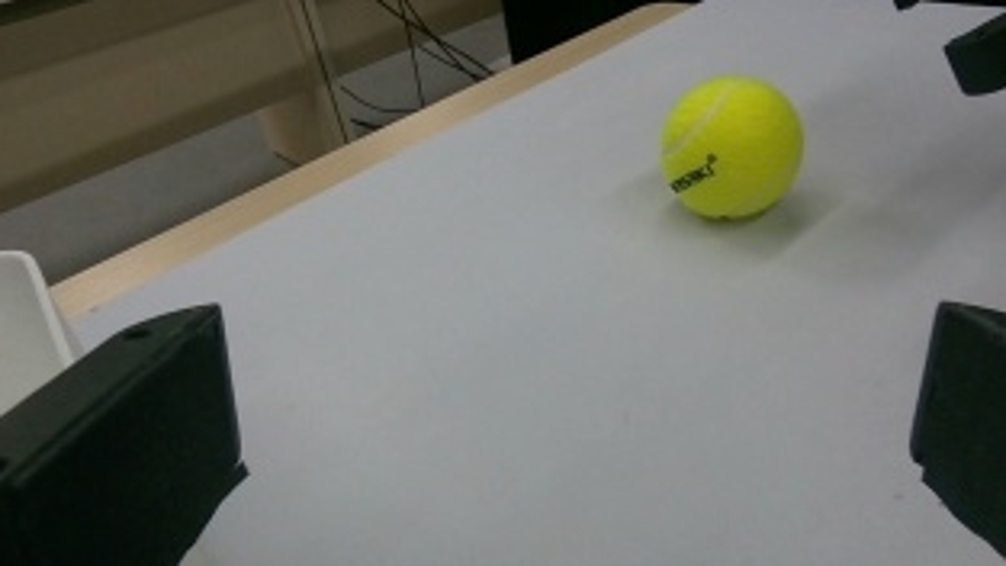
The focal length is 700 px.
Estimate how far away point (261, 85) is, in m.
1.62
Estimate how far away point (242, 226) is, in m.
0.48
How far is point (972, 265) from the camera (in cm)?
30.6
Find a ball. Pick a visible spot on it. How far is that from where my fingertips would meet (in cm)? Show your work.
Where the fingertips would meet: at (577, 323), depth: about 11.4 cm
Ball: at (731, 146), depth: about 31.9 cm
Forward = object depth - fingertip depth = 31.9 - 11.4 = 20.5 cm
Right of the fingertips: about 8.8 cm
Down from the fingertips: about -6.7 cm
Distance = sqrt(forward^2 + right^2 + down^2) = sqrt(20.5^2 + 8.8^2 + (-6.7)^2) = 23.3 cm
